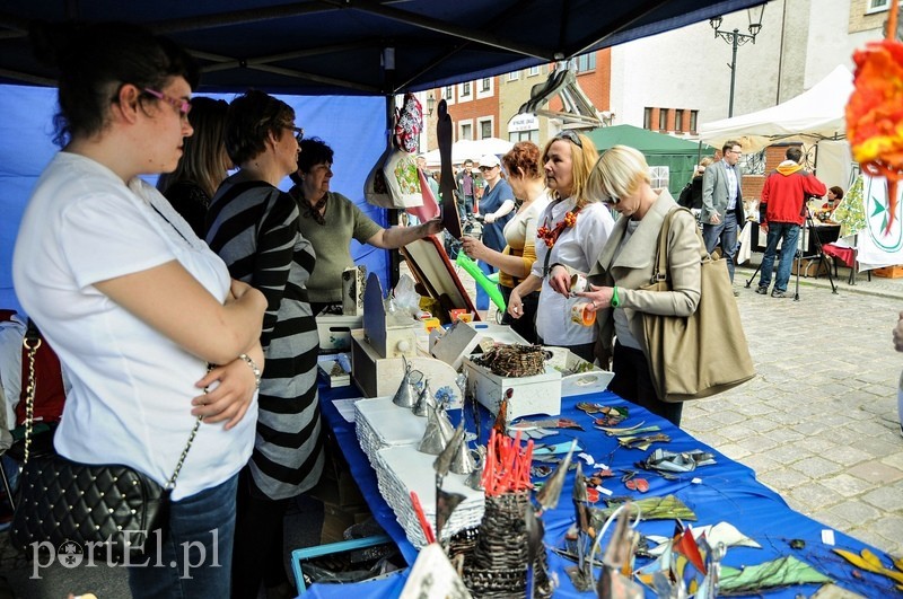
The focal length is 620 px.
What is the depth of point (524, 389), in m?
2.12
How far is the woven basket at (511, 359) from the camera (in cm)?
213.3
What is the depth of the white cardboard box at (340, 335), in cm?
289.8
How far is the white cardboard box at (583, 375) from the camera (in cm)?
238.3
